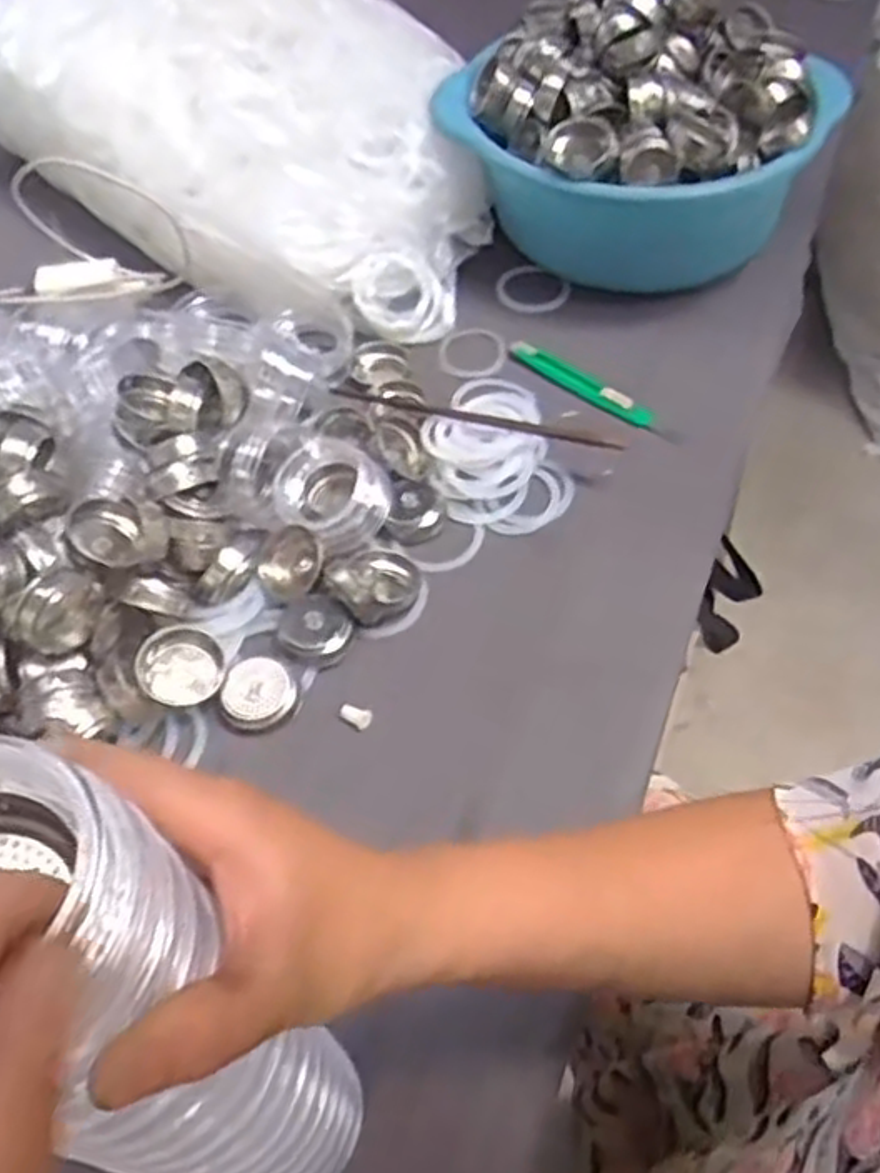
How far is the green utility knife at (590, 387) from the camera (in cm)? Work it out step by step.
Edge pixels: (512, 347), (654, 425)
Physical span parallel to the image plane ≈ 11.7 cm
Span in pixels = √((654 - 512)² + (425 - 347)²) = 162 px
Focal length ≈ 960 px
Distance = focal length · physical span / span in pixels = 960 · 11.7 / 162 = 69.3 cm
